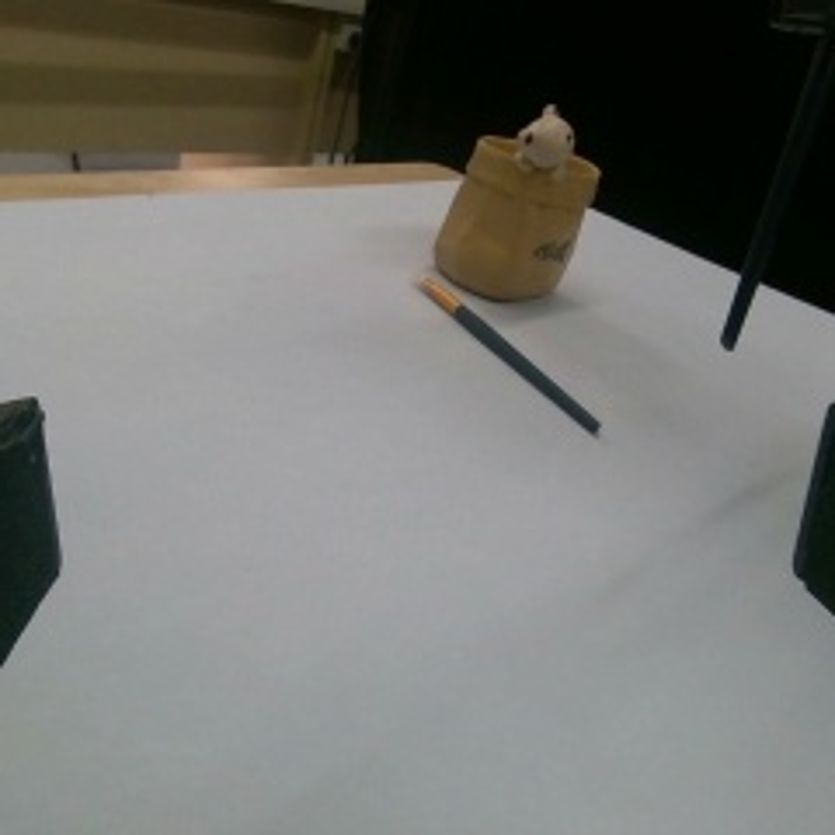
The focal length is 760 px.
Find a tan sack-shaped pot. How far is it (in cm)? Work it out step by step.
Position in the image: (513, 217)
Edges: (486, 297), (535, 163)
Apparent size = √((535 − 486)² + (297 − 163)²) = 143 px
Real size ≈ 7.6 cm
Depth = focal length × real size / apparent size = 760 × 7.6 / 143 = 40.4 cm
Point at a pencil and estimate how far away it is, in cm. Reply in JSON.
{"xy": [464, 314], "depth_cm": 39.4}
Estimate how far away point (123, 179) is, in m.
0.540
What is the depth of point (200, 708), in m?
0.179
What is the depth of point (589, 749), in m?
0.192
